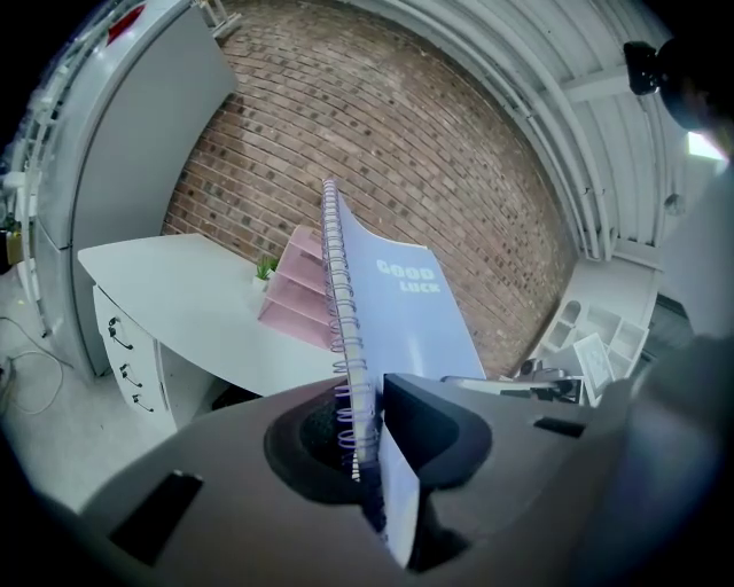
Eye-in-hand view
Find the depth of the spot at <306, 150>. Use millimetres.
Somewhere near 625 millimetres.
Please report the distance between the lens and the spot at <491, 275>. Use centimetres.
Around 105.8 centimetres.
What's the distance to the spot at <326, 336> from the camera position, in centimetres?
Estimated at 54.0 centimetres.
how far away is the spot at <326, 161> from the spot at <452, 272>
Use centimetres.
Somewhere around 89.7 centimetres.
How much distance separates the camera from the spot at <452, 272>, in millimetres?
It's 976 millimetres away.
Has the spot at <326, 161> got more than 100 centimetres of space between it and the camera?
No
